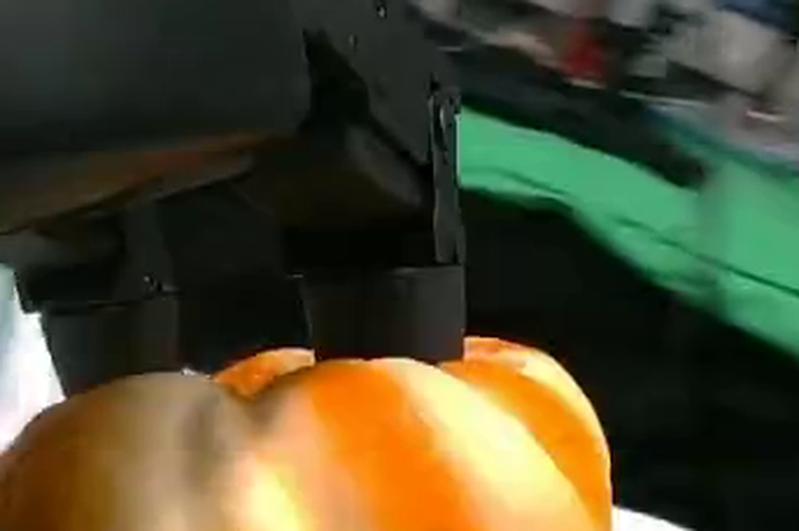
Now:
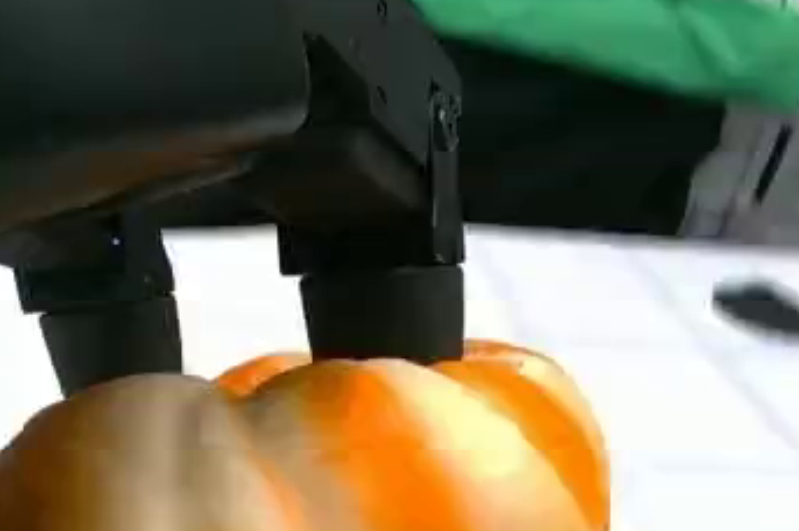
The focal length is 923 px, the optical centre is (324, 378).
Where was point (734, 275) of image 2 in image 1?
out of view
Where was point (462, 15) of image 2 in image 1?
[764, 315]
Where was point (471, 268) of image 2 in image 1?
out of view
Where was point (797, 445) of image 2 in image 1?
out of view
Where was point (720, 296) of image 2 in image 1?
out of view
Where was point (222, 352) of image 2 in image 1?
out of view
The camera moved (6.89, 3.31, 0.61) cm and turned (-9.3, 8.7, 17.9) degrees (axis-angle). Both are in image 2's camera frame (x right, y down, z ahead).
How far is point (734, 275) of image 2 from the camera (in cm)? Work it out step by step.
Same point in image 1: out of view, so can't triangulate
Depth ≈ 51.3 cm
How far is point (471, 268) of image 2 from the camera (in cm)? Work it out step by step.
Same point in image 1: out of view, so can't triangulate
Depth ≈ 47.3 cm
